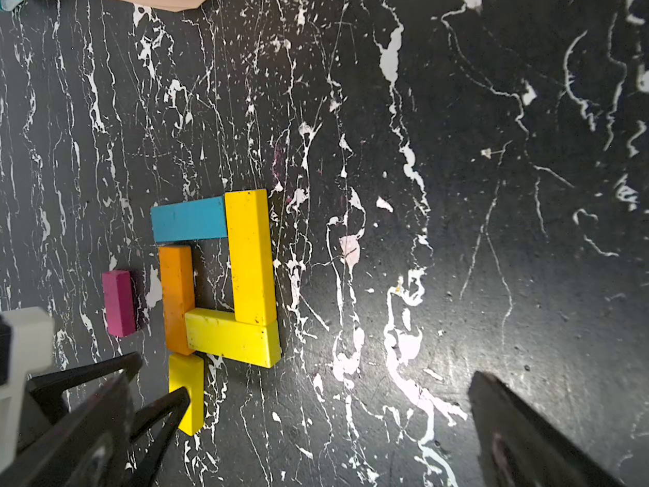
Question: Does the extended centerline of the gripper come within 4 centimeters of the teal block at pixel (189, 219)? Yes or no?
Answer: no

Question: Would you say the yellow block at pixel (244, 342) is left or right of the gripper?
Answer: left

Question: Can you tell me the distance from the gripper's fingers to the magenta-pink block at pixel (117, 282)? Roughly is fine.
Answer: 32 centimeters

Question: left shift needed to align gripper with the orange block at pixel (175, 256)? Yes or no?
Answer: yes

Question: How far is the teal block at pixel (189, 219) from where the picture was taken? Roughly is fine.
Answer: 28 centimeters

